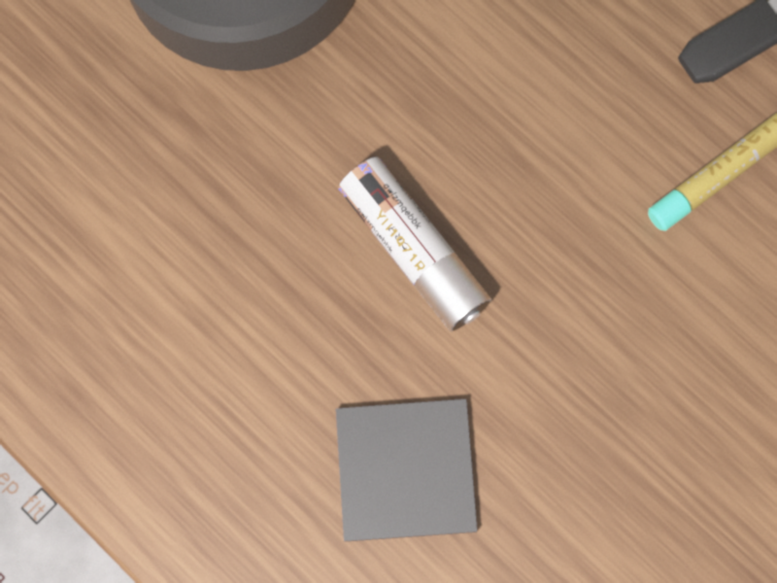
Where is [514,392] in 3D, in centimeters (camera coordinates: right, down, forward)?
(4.4, 3.5, 51.3)

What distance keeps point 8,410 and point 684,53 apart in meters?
0.272

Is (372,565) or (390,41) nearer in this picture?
(372,565)

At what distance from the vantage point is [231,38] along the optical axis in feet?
1.678

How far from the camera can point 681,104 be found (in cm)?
53.4

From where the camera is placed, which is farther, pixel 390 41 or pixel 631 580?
pixel 390 41

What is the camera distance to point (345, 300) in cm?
52.3

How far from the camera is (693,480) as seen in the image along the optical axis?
1.655 ft

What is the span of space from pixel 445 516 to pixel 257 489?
0.215 ft

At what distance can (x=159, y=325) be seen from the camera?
1.716 feet

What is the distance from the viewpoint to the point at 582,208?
0.527 m

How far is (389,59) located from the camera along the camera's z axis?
542 millimetres

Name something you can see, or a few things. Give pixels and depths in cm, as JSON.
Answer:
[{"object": "tile", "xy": [405, 470], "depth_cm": 50.3}]

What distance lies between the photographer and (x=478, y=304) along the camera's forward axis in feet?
1.648

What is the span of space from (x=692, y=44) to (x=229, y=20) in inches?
6.52

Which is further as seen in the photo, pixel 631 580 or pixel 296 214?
pixel 296 214

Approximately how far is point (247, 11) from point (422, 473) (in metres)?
0.170

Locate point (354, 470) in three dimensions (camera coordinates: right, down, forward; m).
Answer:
(-0.011, 0.061, 0.504)
